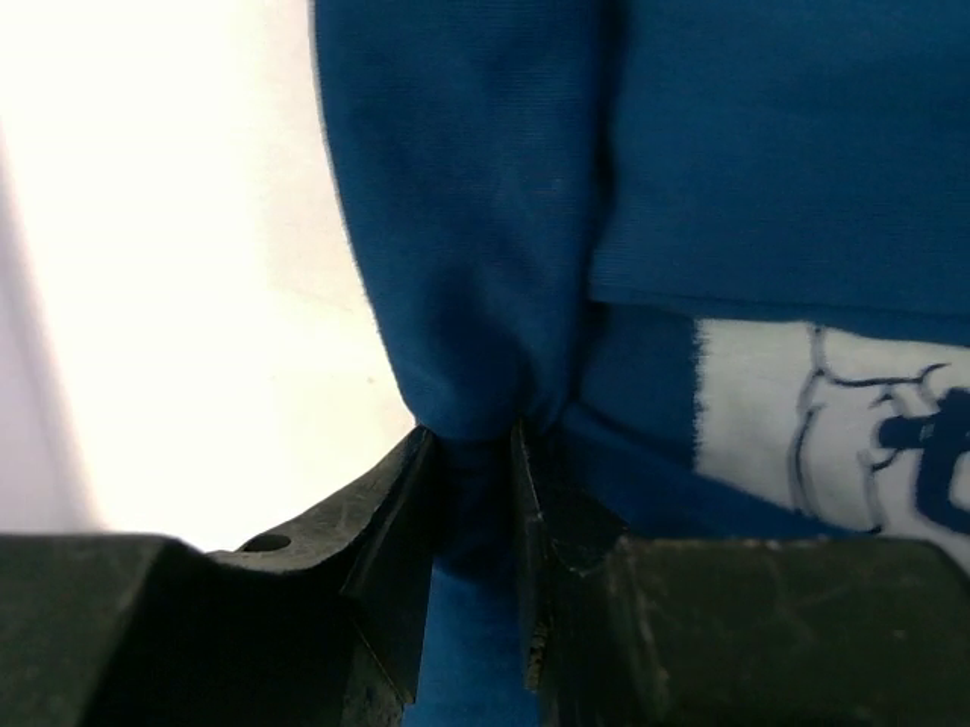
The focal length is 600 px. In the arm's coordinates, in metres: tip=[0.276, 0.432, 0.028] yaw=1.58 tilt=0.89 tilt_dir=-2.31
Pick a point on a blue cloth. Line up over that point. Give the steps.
Blue cloth: at (578, 180)
Spot straight below the gripper: (499, 423)
Gap right in the picture ≈ 0.027 m
Gap up in the picture ≈ 0.062 m
Picture right, in the arm's axes = (cos(yaw), sin(yaw)) = (cos(1.58), sin(1.58)) = (-0.009, 1.000)
Picture up, in the arm's axes = (-sin(yaw), cos(yaw)) = (-1.000, -0.009)
Move = gap right · picture right + gap up · picture up = 0.027 · (-0.009, 1.000) + 0.062 · (-1.000, -0.009) = (-0.062, 0.026) m
Goal = tip + move = (0.276, 0.432) + (-0.062, 0.026) = (0.214, 0.458) m
Length of the move = √((-0.062)² + 0.026²) = 0.067 m
Lined up already (within 0.02 m)? 0.067 ≥ 0.02, so no
